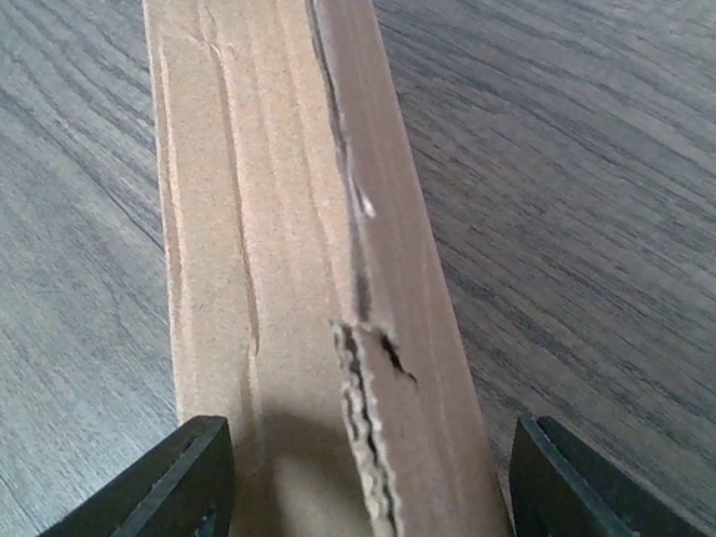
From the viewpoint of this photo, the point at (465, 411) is 97 millimetres away.
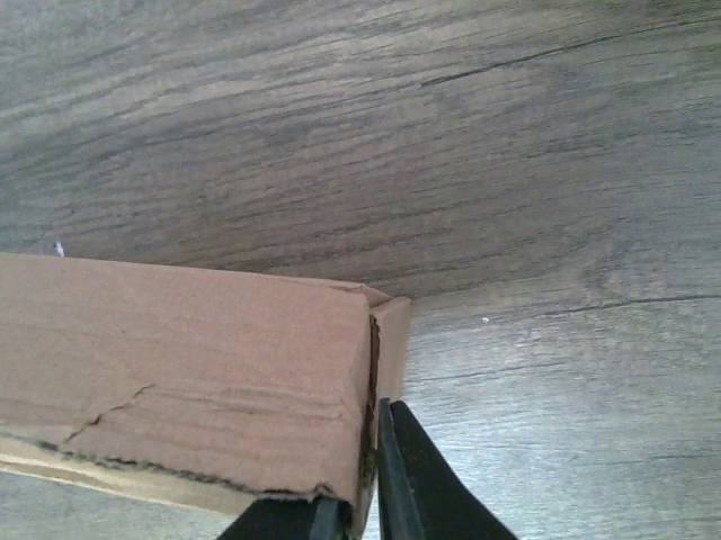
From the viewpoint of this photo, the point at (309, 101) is 193 millimetres away.
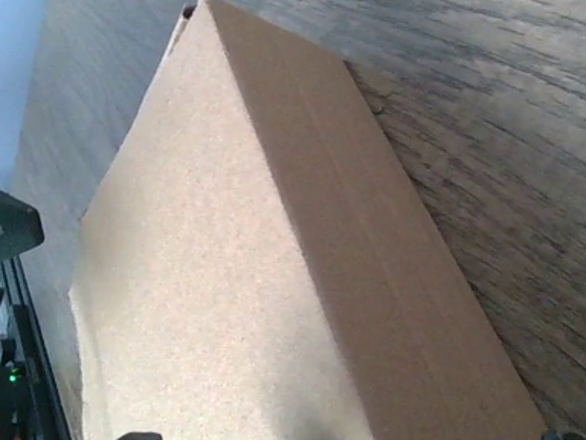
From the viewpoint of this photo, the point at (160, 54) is 322 millimetres away.
